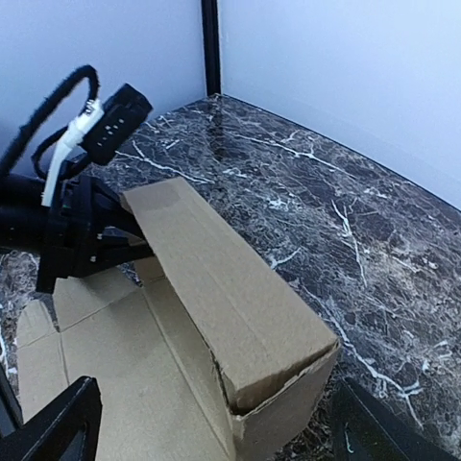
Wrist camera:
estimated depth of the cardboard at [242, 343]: 12.7 cm
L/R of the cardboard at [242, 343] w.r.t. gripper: Right
